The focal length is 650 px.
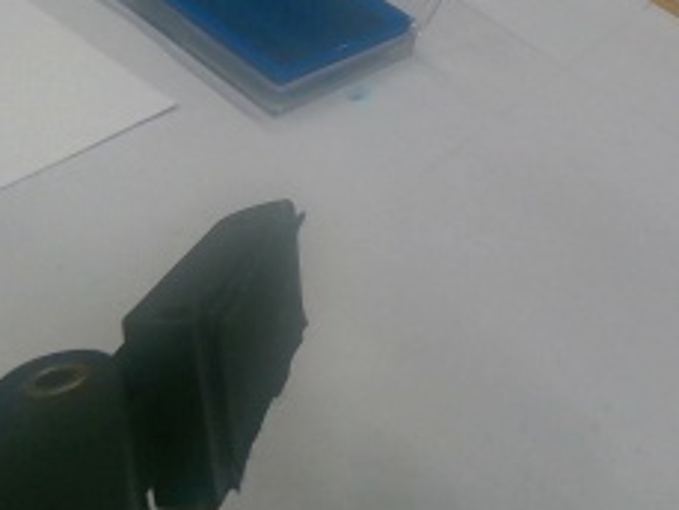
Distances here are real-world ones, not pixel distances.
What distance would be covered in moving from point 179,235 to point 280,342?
0.117 meters

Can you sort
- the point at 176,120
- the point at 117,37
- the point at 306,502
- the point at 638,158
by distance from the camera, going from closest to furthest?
the point at 306,502 → the point at 176,120 → the point at 117,37 → the point at 638,158

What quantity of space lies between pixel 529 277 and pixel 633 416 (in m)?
0.056

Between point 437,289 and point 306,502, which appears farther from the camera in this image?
point 437,289

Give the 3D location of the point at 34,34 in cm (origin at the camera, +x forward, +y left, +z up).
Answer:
(24.9, 10.8, 8.0)

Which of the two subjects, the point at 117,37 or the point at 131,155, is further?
the point at 117,37

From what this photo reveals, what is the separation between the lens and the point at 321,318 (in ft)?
0.626

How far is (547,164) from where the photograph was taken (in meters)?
0.261

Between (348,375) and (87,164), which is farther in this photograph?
(87,164)

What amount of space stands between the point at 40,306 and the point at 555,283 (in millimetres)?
154

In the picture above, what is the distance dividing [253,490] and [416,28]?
0.210 metres

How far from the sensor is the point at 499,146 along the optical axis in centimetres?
26.2

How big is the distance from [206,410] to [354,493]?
3.85 inches

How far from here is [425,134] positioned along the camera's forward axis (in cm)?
25.7

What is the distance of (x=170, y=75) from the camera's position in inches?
9.81

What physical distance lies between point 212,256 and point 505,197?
0.179 m

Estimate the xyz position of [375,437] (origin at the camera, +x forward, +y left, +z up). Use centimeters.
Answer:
(16.9, -1.0, -4.7)

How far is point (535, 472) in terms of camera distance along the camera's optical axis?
6.67 inches

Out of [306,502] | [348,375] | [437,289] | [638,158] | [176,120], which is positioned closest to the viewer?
[306,502]

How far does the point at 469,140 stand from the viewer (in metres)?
0.261

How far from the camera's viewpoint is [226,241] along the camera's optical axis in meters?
0.087

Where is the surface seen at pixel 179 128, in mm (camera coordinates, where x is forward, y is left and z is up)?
(231, 53, 43)

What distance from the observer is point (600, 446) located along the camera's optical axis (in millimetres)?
178
